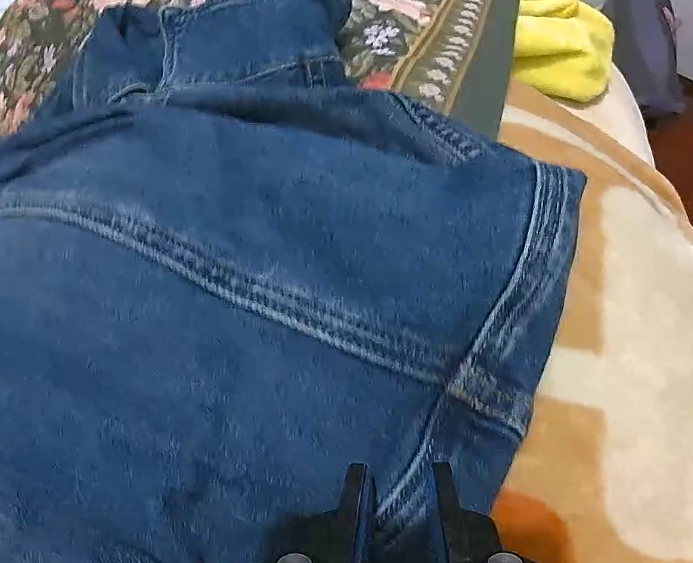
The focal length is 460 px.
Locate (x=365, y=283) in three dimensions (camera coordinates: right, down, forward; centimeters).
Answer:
(0.6, 0.1, 14.1)

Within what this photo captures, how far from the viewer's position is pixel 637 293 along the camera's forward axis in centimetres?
16.7

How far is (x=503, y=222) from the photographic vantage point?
0.491ft

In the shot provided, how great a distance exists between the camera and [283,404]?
0.126 meters

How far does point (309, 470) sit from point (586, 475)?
99mm

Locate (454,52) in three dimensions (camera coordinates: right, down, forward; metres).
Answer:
(0.064, -0.151, 0.261)

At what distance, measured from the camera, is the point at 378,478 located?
4.52 inches

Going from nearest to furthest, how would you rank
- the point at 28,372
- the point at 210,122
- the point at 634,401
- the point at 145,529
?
1. the point at 145,529
2. the point at 28,372
3. the point at 634,401
4. the point at 210,122

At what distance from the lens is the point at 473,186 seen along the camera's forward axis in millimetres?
163

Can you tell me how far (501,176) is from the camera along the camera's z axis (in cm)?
16.2

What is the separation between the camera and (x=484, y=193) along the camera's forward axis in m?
0.159

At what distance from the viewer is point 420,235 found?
0.148 m

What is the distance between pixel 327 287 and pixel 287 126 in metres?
0.106

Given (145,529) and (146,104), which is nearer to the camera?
(145,529)

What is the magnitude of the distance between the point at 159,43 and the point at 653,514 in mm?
382

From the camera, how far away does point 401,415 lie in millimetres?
122

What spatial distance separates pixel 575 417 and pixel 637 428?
0.095 feet

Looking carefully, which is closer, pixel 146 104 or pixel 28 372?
pixel 28 372

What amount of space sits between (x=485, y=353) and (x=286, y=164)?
0.102 metres

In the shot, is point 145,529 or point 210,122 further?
point 210,122

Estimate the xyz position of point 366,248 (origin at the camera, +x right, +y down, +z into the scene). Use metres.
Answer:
(0.006, -0.011, 0.146)

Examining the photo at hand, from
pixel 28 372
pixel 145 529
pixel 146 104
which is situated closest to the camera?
pixel 145 529

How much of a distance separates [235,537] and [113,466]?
0.042m
